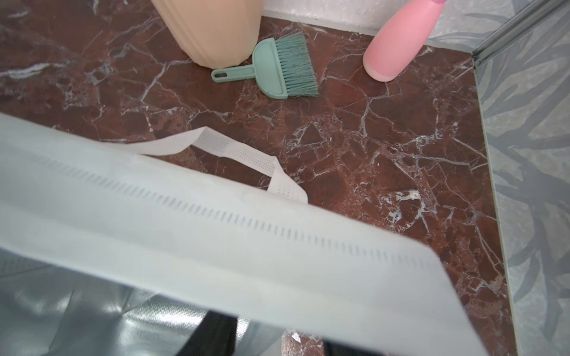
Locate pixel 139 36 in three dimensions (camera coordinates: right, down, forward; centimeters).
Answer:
(-26.1, -25.2, 37.6)

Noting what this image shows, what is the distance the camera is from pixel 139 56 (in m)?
0.368

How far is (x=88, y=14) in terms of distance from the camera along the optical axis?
371 millimetres

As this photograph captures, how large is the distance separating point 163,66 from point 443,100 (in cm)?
57.8

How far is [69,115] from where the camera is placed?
1.092ft

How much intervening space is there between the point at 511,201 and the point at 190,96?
69.8 centimetres

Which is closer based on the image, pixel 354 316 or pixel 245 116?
pixel 354 316

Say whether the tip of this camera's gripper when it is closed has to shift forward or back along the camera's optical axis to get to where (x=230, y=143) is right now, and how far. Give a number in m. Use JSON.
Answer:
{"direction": "forward", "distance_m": 0.263}

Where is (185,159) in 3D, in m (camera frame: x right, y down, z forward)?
(-0.159, -0.033, 0.343)

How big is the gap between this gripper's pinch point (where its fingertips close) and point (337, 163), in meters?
0.313

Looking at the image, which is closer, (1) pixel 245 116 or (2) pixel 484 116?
(1) pixel 245 116

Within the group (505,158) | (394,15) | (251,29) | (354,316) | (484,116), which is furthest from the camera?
(484,116)

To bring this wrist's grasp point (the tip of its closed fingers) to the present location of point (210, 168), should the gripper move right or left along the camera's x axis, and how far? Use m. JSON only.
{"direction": "left", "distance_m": 0.119}

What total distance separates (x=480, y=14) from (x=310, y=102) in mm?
419

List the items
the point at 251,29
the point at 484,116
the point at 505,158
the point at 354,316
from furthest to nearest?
the point at 484,116
the point at 505,158
the point at 251,29
the point at 354,316

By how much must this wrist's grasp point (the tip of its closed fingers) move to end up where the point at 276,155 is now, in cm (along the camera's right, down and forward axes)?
(-0.5, -9.2, 27.0)

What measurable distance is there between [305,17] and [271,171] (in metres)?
0.342

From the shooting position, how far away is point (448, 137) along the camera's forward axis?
419mm

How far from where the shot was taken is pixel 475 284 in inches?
14.43

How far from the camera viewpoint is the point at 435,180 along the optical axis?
1.301ft

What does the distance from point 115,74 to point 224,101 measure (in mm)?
195

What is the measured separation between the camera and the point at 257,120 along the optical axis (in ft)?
1.225

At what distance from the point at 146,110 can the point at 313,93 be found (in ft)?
0.994

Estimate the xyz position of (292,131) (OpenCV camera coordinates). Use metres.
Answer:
(0.027, -0.085, 0.378)

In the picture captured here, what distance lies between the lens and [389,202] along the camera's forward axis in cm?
37.6

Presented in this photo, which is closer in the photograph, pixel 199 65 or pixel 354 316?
pixel 354 316

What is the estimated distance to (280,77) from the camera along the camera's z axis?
386 mm
